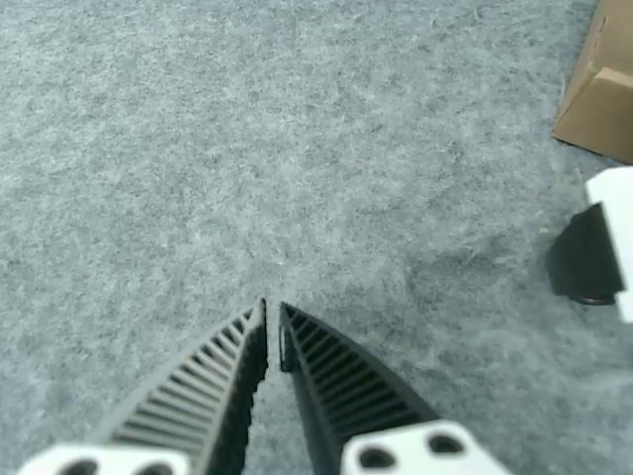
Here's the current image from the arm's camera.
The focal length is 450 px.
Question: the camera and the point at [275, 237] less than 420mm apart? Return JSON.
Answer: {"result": true}

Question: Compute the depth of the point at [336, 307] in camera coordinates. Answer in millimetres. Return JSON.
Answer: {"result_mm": 178}

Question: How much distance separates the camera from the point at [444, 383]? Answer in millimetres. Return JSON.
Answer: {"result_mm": 166}

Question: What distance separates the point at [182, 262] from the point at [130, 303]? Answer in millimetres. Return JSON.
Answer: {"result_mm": 27}

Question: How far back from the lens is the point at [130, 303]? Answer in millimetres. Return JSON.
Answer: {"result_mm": 189}

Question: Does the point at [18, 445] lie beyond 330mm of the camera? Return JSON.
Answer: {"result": false}

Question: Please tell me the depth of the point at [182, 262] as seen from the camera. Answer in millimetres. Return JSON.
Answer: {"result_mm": 194}

